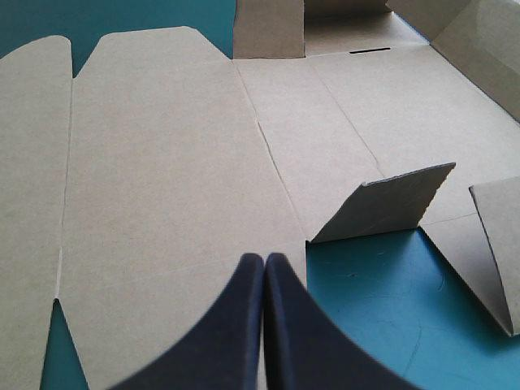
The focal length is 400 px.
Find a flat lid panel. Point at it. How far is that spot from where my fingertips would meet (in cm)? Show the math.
Where the fingertips would meet: pixel (263, 281), depth ≈ 12.2 cm
Flat lid panel: pixel (162, 163), depth ≈ 37.7 cm
Ahead = object depth - fingertip depth = 37.7 - 12.2 = 25.5 cm
Right of the fingertips ≈ -9.1 cm
Down from the fingertips ≈ -4.4 cm
Straight-line distance = √(ahead² + right² + down²) = √(25.5² + (-9.1)² + (-4.4)²) = 27.4 cm
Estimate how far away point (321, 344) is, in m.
0.074
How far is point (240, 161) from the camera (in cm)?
38.4
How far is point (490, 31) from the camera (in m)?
0.475
